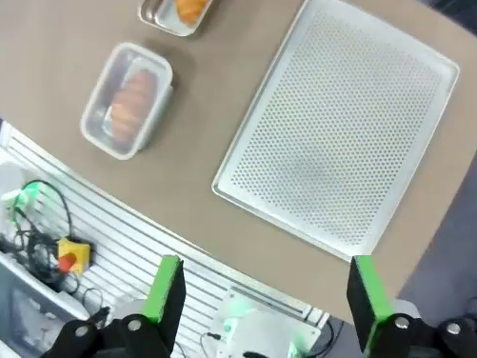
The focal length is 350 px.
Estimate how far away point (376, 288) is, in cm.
11.0
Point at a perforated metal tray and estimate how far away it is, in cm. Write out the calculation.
Position in the image: (323, 159)
Endpoints: (260, 88), (416, 166)
Span in pixels = sqrt((416 - 260)**2 + (166 - 88)**2) = 174 px
Actual span ~ 30.8 cm
Depth = focal length * actual span / span in pixels = 350 * 30.8 / 174 = 62.0 cm
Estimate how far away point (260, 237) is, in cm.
61.7
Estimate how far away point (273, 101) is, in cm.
59.3
